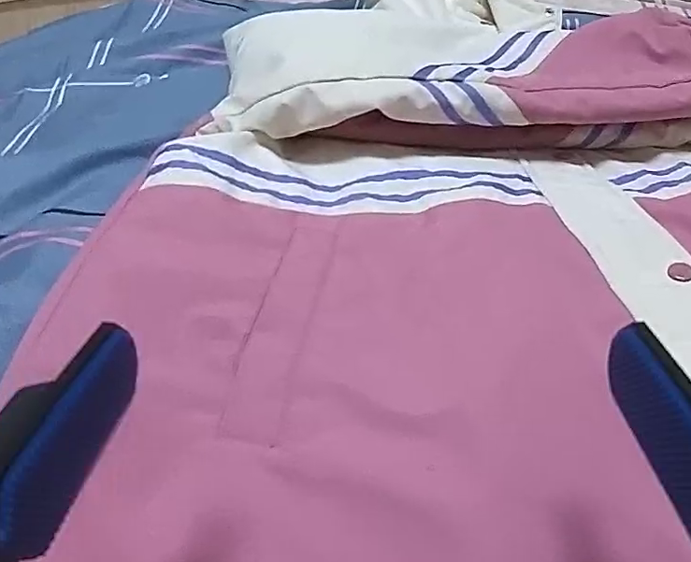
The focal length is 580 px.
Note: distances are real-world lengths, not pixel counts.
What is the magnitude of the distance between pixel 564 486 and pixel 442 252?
5.32 inches

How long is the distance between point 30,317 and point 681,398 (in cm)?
23.9

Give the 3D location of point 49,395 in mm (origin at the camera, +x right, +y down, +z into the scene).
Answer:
(-51, 22, 89)

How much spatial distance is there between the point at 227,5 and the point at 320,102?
0.529m

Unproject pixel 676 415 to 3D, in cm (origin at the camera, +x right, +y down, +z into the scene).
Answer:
(5.6, 2.6, 8.6)

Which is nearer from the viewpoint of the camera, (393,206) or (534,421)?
(534,421)

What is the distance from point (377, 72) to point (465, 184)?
0.305 feet

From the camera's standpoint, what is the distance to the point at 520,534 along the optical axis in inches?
6.25

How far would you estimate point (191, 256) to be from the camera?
258 millimetres

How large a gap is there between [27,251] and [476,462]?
24.3cm

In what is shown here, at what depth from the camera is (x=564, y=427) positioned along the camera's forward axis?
18.5 centimetres

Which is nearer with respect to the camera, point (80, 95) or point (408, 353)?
point (408, 353)

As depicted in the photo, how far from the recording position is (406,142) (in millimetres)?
379

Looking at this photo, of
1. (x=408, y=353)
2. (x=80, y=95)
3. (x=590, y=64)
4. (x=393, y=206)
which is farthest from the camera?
(x=80, y=95)

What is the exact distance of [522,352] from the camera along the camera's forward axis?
214 millimetres

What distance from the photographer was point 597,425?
18.5 centimetres

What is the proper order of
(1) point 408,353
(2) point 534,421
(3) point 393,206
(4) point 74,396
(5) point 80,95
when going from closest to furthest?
(4) point 74,396 → (2) point 534,421 → (1) point 408,353 → (3) point 393,206 → (5) point 80,95

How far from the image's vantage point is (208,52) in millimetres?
556

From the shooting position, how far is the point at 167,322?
22.5 cm

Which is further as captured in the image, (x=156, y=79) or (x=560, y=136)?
(x=156, y=79)

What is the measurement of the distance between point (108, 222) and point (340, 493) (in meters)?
0.186

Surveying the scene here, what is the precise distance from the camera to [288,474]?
0.583 feet

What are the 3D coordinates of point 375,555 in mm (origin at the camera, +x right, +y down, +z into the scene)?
(8, 83, 158)
